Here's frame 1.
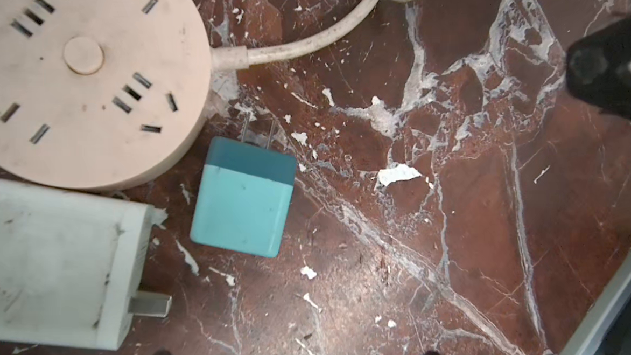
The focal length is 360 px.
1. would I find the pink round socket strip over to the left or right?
left
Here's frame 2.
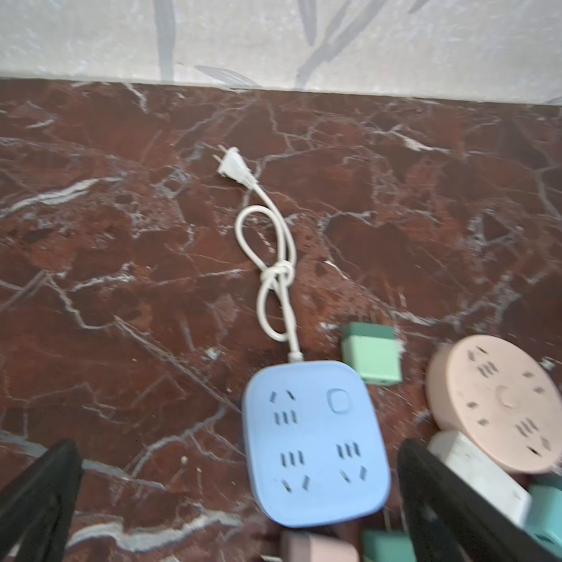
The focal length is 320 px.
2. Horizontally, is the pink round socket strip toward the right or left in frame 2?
right
